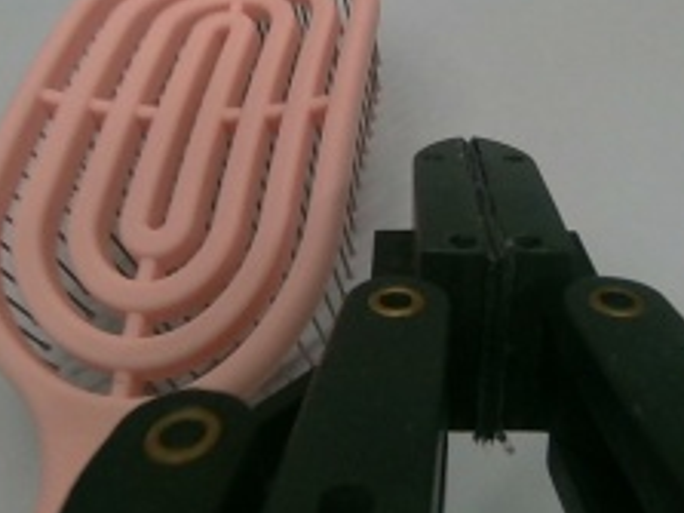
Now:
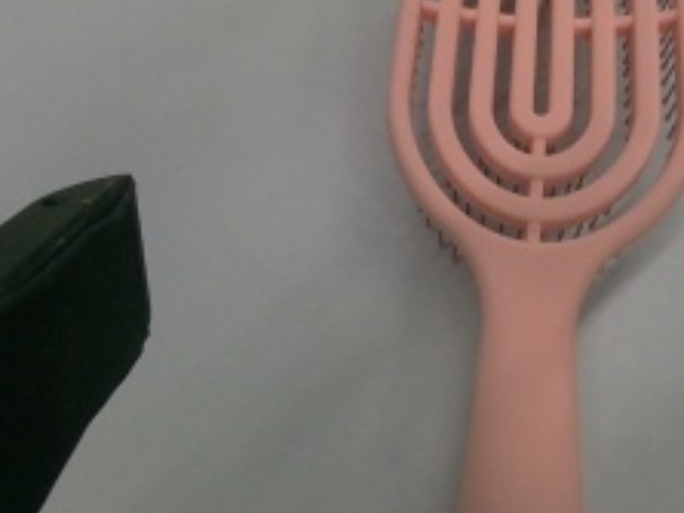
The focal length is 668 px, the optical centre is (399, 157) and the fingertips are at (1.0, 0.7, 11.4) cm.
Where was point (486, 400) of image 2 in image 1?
out of view
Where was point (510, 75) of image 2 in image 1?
[131, 178]
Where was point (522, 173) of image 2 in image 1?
[116, 304]
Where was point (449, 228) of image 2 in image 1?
[14, 379]
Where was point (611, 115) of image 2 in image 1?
[234, 226]
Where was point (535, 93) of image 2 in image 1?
[154, 200]
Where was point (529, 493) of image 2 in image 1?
out of view
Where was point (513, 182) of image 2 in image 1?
[108, 316]
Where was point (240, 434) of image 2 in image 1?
out of view
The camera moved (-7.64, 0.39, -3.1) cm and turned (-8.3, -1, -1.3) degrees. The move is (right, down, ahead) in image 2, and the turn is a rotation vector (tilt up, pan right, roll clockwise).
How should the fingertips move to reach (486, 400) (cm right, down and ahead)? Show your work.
In image 1: out of view, so can't triangulate
Depth ≈ 13.3 cm
Right of the camera = (x - centre x) · depth / focal length = (486 - 399) · 13.3 / 668 = 1.7 cm
Down from the camera = (y - centre y) · depth / focal length = (400 - 157) · 13.3 / 668 = 4.8 cm
Offset = (right, down, depth) - fingertips = (1.7, 4.8, 13.3) - (1.0, 0.7, 11.4) = (0.7, 4.1, 1.9) cm
Between the fingers? no
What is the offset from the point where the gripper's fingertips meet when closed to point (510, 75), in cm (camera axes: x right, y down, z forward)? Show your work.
In image 1: (131, 178)
Lens distortion: small
With the camera's turn undone = (131, 178) rotated by (8.3, 1, 1.3) degrees = (143, 75)
Parallax in x = 143 - 510 = -367 px
Pixels from centre = 143 - 399 = -256 px
Depth = (focal length · move right - pixels from centre · move ahead) / parallax = (668 · (-7.64) - (-256) · (-3.1)) / (-367) = (-5103.52 - 793.6) / (-367) = -5897.12 / (-367) = 16.1 cm
Right of the camera = (x - centre x) · depth / focal length = (510 - 399) · 16.1 / 668 = 2.7 cm
Down from the camera = (y - centre y) · depth / focal length = (75 - 157) · 16.1 / 668 = -2.0 cm
Offset = (right, down, depth) - fingertips = (2.7, -2.0, 16.1) - (1.0, 0.7, 11.4) = (1.7, -2.7, 4.7) cm
Between the fingers? no
